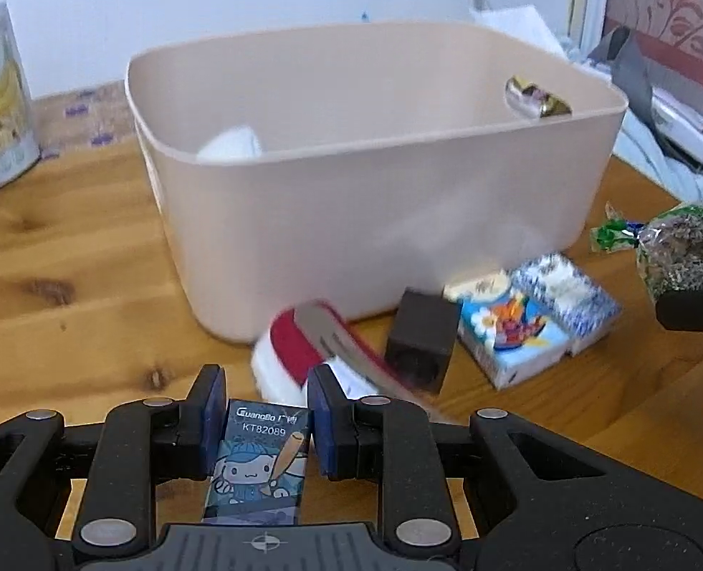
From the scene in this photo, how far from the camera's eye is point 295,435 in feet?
0.404

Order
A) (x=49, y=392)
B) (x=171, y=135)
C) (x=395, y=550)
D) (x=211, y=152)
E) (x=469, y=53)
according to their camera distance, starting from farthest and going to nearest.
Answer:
(x=469, y=53), (x=171, y=135), (x=211, y=152), (x=49, y=392), (x=395, y=550)

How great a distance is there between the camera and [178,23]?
0.598 m

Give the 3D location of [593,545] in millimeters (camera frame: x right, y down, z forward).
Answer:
(33, 34, 59)

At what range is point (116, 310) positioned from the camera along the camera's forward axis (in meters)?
0.300

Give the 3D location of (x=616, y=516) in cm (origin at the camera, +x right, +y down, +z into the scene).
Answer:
(3.9, 3.3, 6.4)

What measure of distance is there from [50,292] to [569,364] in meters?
0.324

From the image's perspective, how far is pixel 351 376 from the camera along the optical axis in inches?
8.83

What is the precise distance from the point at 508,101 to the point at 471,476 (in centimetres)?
38.6

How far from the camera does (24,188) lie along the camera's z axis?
40.1 centimetres

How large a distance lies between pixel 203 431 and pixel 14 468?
40 millimetres

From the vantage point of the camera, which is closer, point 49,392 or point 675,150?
point 49,392

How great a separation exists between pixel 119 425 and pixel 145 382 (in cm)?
19.0

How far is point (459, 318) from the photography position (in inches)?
10.68

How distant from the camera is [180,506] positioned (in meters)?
0.210

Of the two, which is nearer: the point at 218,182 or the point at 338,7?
the point at 218,182

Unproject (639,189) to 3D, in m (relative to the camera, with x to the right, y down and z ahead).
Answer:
(0.285, -0.087, 0.462)

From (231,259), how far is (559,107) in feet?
0.917

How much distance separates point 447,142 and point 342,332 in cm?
9.7

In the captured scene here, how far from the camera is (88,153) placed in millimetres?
451

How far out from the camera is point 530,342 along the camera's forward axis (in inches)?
10.73

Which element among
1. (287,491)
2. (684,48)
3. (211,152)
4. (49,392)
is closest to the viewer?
(287,491)

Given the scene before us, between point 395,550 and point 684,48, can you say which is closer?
point 395,550
